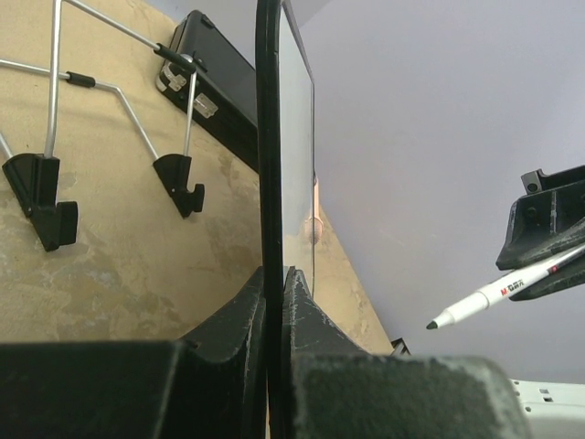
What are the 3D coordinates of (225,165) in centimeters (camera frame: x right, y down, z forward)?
(-10.7, -8.3, 52.2)

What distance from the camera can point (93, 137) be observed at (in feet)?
1.121

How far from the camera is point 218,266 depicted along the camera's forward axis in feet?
1.303

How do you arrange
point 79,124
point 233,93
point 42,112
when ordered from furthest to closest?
point 233,93 > point 79,124 > point 42,112

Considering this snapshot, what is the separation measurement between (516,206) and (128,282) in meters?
0.298

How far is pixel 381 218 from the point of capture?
2.445 feet

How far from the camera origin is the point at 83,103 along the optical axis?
0.353 meters

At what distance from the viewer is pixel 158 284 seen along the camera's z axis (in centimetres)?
31.8

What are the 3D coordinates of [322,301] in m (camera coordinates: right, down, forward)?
(0.037, 0.122, 0.553)

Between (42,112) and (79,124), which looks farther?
(79,124)

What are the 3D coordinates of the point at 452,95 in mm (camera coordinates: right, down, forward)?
(297, -244, 679)

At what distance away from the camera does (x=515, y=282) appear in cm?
17.4

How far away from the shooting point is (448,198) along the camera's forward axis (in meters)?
0.687

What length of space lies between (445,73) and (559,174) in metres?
0.530

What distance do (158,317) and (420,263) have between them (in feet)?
1.797

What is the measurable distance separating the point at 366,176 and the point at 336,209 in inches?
3.78

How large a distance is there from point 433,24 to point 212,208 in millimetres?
583

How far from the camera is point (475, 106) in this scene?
0.661 metres

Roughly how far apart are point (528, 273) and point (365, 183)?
0.594 metres

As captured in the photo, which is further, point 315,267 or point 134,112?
point 315,267

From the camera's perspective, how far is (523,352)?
63.4 cm

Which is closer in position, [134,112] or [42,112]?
[42,112]

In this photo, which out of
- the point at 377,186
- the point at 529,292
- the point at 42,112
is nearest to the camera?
the point at 529,292
